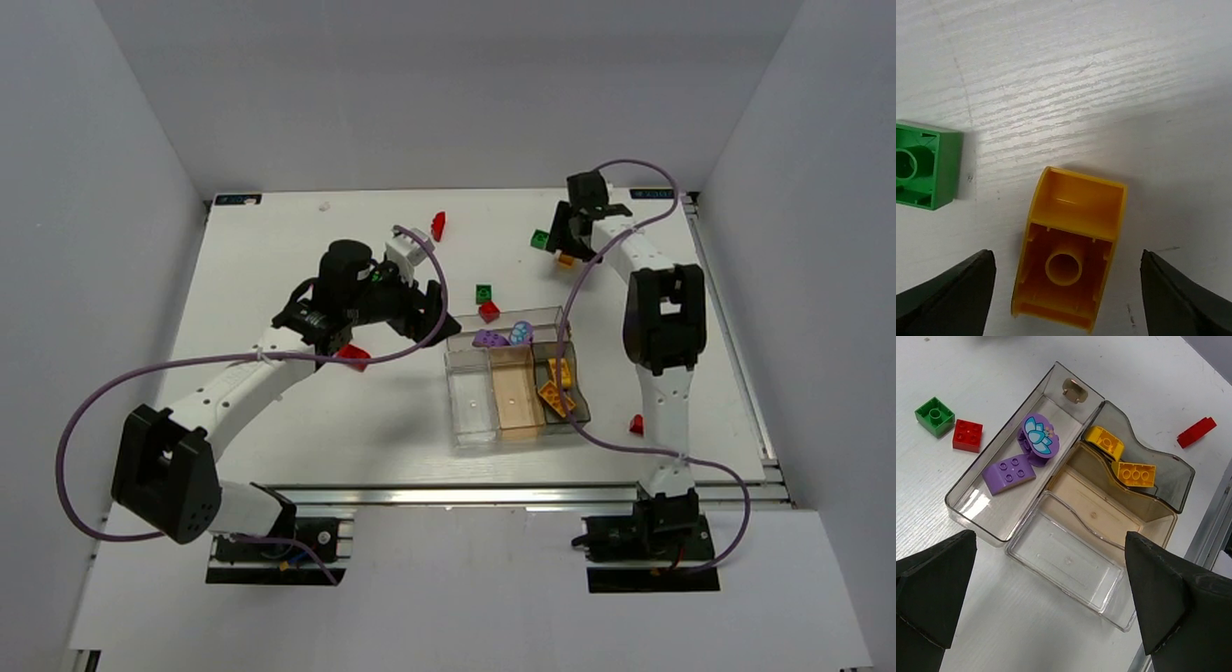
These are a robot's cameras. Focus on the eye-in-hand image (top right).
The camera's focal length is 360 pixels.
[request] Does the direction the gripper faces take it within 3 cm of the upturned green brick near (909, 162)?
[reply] no
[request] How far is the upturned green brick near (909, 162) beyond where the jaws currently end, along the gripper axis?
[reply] ~3 cm
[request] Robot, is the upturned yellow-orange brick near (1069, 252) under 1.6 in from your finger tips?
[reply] yes
